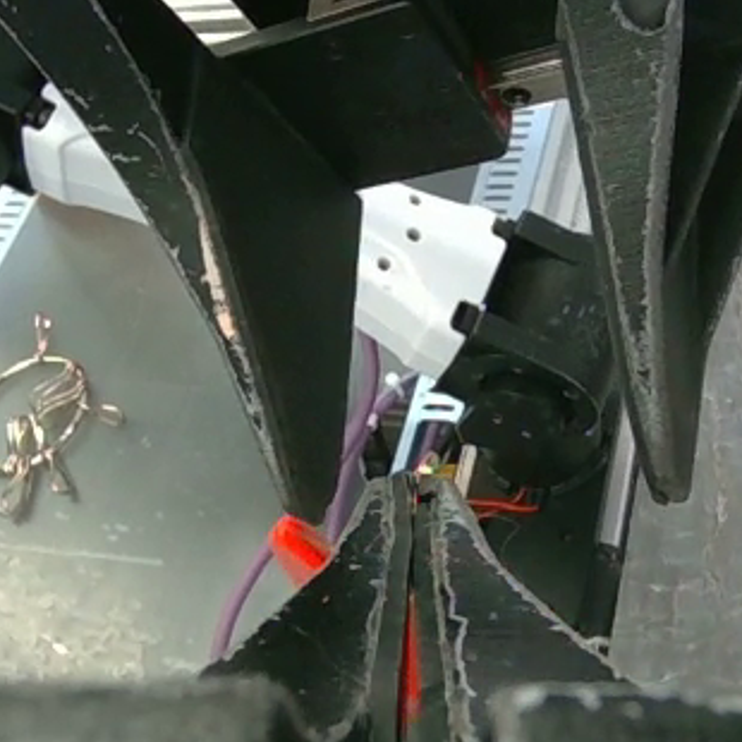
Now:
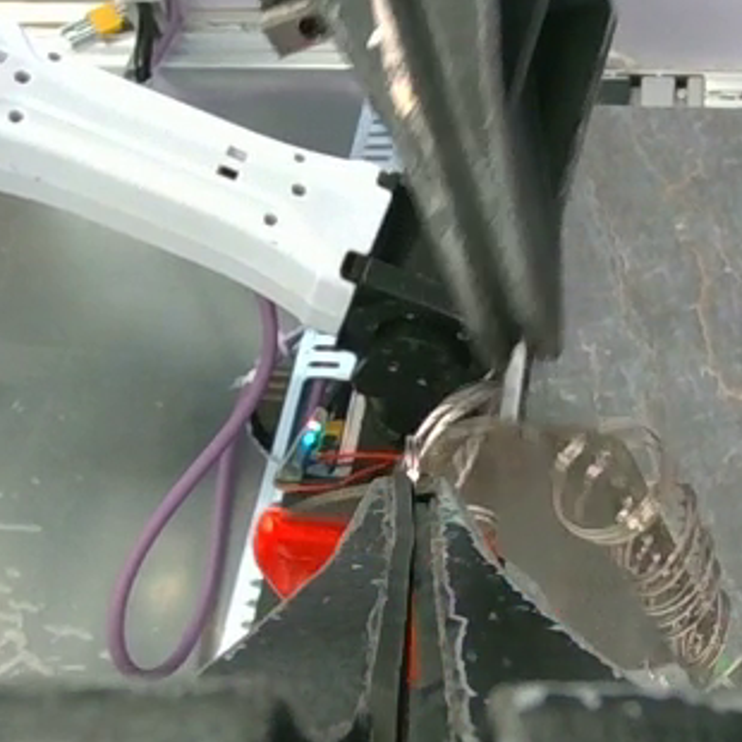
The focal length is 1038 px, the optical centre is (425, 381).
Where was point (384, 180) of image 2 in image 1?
[499, 228]
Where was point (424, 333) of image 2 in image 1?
[529, 388]
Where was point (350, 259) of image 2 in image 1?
[462, 309]
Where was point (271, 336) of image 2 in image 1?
[377, 377]
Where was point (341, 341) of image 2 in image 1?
[444, 386]
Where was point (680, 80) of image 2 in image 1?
out of view
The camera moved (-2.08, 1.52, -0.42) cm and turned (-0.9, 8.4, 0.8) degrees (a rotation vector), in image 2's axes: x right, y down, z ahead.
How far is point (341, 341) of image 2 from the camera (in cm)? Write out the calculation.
Match in image 1: (444, 386)
Lens distortion: small
Corrected for the turn = (444, 386) rotated by (0.9, -8.4, -0.8) degrees = (291, 370)
Parallax in x = 291 - 341 = -50 px
Pixels from centre = 291 - 425 = -134 px
Depth = (focal length · move right - pixels from centre · move ahead) / parallax = (1038 · (-2.08) - (-134) · (-0.42)) / (-50) = (-2159.04 - 56.28) / (-50) = -2215.32 / (-50) = 44.3 cm
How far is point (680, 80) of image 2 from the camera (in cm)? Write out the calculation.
Match in image 1: out of view, so can't triangulate
Estimated depth ≈ 68.5 cm
